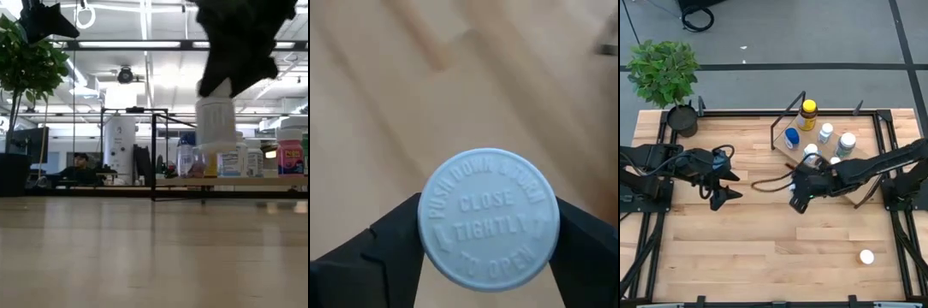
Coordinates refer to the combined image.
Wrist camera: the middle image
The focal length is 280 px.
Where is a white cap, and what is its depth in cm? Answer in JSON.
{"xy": [488, 216], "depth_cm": 8.7}
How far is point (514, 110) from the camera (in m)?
0.271
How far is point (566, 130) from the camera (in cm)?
26.3
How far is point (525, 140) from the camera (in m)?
0.262
